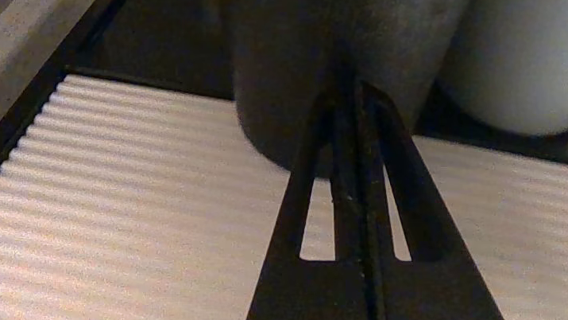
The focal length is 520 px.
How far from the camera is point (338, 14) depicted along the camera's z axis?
108mm

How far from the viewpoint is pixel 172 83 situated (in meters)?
0.188

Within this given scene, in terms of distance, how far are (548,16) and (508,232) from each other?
65 mm

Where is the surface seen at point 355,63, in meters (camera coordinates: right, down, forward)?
(0.017, -0.022, 0.119)

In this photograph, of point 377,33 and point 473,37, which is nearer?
point 377,33

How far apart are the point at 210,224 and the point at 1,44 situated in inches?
5.94

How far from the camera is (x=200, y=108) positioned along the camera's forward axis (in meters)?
0.182

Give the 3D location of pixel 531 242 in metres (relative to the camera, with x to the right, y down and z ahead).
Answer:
(0.075, 0.025, 0.155)

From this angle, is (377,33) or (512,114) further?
(512,114)

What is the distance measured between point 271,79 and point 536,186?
9.7cm

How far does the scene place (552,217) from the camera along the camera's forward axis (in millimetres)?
160

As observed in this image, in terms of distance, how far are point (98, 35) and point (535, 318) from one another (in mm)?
181

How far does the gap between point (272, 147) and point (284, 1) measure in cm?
5.7

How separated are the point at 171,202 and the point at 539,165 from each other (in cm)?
12.0

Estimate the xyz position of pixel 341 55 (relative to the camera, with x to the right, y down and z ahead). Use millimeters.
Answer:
(13, -24, 117)

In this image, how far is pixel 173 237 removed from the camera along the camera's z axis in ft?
0.506

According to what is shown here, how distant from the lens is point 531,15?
0.142 m

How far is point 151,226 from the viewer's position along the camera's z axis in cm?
15.6

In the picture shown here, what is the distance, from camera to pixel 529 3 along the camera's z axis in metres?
0.139

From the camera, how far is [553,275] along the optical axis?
15.0cm
